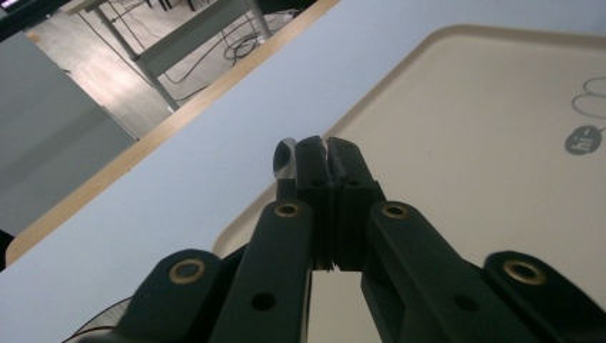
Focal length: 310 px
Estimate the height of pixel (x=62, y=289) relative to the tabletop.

About 0 mm

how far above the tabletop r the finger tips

About 145 mm

